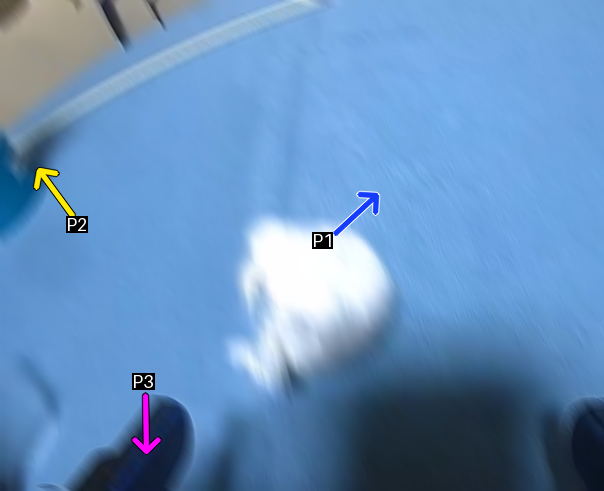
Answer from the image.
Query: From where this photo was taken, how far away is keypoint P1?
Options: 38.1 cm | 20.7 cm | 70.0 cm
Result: 20.7 cm
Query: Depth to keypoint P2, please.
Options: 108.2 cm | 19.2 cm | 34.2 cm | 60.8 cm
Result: 34.2 cm
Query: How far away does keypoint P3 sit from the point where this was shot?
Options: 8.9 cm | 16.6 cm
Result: 8.9 cm
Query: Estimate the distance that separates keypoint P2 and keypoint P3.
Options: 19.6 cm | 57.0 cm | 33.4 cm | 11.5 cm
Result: 33.4 cm
